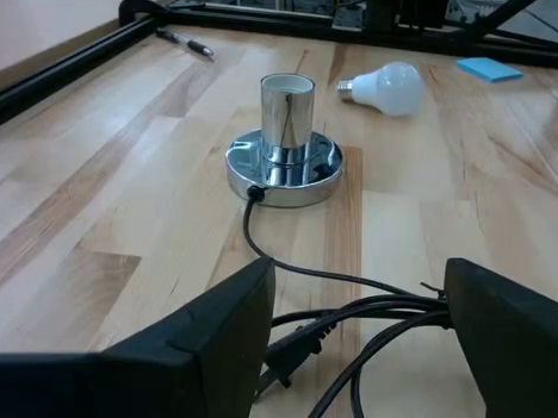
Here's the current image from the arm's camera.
**Question:** Suppose the robot spins its wrist half a turn around the camera's viewing axis. Would the lightbulb @ (388, 88) then appear right or left of the round shiny silver socket @ (297, 185)?
**Answer:** left

**Question:** Moving straight at a fixed speed, which of the round shiny silver socket @ (297, 185) or the pen @ (165, 35) would take the camera more seconds to touch?
**Answer:** the pen

**Question:** Going from the bottom of the image toward the top, which do you get to later: the lightbulb @ (388, 88) or the round shiny silver socket @ (297, 185)?
**Answer:** the lightbulb

**Question:** Numbering them 1 and 2 from the left in this photo, which gets number 1, the round shiny silver socket @ (297, 185) or the pen @ (165, 35)?
**Answer:** the pen

**Question:** If the pen @ (165, 35) and the round shiny silver socket @ (297, 185) swapped places, would the pen @ (165, 35) end up closer to the camera than it is now?
**Answer:** yes

